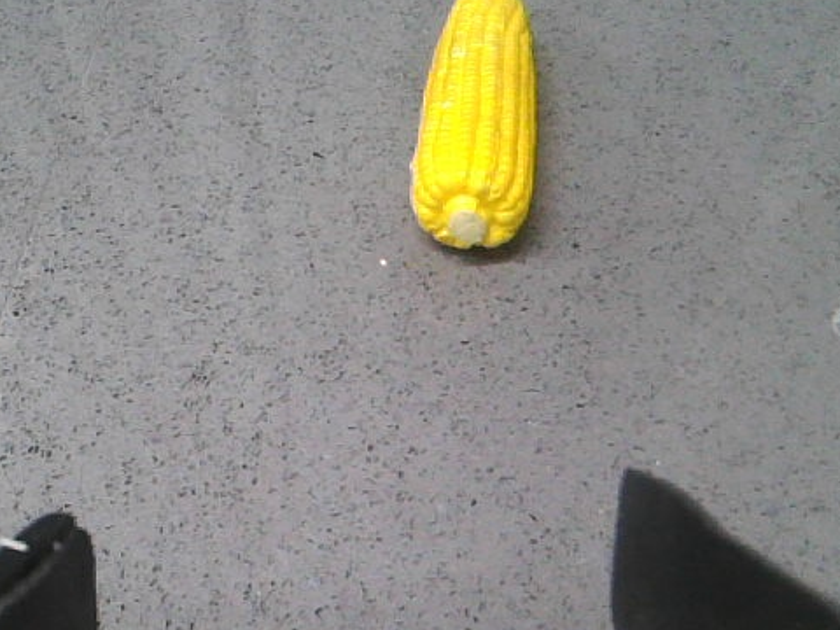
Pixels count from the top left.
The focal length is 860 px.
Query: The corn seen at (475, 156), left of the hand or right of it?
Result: right
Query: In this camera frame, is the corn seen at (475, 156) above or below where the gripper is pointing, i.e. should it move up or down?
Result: up
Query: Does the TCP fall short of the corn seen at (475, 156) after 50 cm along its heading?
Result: no
